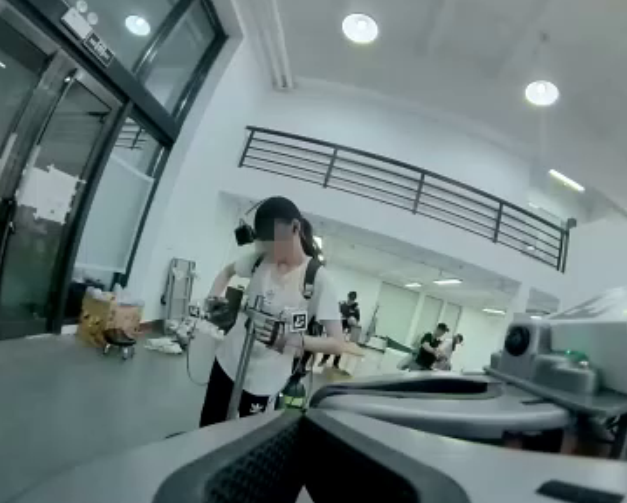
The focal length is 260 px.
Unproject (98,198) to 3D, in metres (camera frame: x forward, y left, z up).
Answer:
(2.279, 2.210, 0.617)

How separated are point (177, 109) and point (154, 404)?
11.642 feet

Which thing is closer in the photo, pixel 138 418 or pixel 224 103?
pixel 138 418

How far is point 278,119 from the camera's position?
4.64m

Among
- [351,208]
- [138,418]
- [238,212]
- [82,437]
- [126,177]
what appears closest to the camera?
[82,437]

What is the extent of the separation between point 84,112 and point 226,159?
2453 mm

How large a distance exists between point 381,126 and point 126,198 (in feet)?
13.62

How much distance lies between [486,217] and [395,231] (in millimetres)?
1701

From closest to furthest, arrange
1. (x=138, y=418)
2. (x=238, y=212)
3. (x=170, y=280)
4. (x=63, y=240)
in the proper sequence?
1. (x=138, y=418)
2. (x=63, y=240)
3. (x=170, y=280)
4. (x=238, y=212)

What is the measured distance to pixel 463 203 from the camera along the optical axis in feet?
13.75

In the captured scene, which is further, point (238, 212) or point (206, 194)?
point (238, 212)

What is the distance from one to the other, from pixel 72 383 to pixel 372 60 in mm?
5603

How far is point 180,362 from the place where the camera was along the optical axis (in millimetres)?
2518

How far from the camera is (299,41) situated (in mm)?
3874

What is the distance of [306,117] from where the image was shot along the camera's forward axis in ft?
15.15

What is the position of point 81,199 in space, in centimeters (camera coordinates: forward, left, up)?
(202.3, 219.8, 56.0)

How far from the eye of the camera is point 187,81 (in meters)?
3.23

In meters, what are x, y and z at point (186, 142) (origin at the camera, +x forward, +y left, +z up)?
(3.160, 1.633, 1.459)

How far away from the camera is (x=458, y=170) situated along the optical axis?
433.3 centimetres

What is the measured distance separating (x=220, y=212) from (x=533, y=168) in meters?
6.11

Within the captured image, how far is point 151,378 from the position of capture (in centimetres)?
196.6

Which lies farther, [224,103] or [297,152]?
[297,152]

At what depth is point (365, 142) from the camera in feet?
14.66
